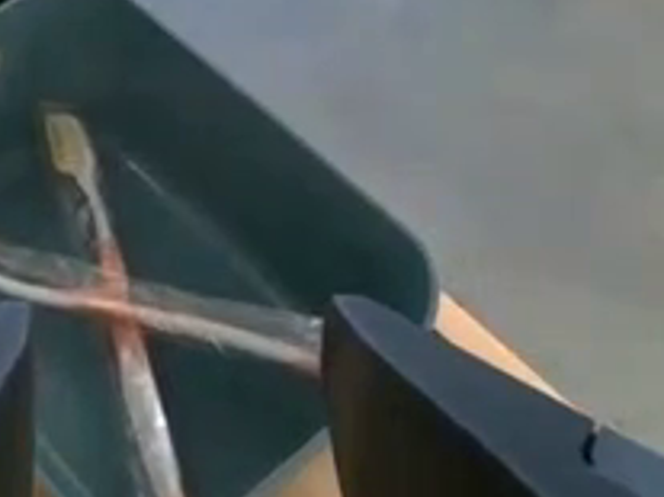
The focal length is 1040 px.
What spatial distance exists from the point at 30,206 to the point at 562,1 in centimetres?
141.9

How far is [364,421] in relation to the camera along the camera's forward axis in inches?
3.79

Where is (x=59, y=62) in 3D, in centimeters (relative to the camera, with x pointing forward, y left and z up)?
(41.2, 11.1, 7.6)

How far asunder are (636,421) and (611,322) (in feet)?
0.43

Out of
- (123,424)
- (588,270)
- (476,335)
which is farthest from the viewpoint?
(588,270)

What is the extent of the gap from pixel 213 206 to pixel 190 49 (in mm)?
69

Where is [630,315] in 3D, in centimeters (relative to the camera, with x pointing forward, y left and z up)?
(143.2, -36.2, -8.0)

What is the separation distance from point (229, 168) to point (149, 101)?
0.150 ft

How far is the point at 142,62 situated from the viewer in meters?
0.41

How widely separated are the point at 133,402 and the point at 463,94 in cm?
126.4

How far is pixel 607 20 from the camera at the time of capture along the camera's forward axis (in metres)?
1.70

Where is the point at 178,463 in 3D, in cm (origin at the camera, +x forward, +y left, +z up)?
(37.4, 5.6, -7.6)

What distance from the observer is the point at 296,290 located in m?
0.41

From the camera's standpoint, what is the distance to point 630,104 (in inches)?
63.59

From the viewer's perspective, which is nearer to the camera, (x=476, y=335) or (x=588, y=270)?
(x=476, y=335)

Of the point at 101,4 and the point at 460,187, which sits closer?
the point at 101,4

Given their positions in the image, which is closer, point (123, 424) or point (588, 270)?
point (123, 424)

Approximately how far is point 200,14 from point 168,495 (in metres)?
1.32

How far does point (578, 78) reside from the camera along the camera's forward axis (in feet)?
5.34

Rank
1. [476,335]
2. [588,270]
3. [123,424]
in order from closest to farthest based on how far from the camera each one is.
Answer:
1. [123,424]
2. [476,335]
3. [588,270]

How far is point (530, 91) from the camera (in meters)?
1.60

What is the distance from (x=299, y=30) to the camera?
5.278ft

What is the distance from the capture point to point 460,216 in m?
1.47
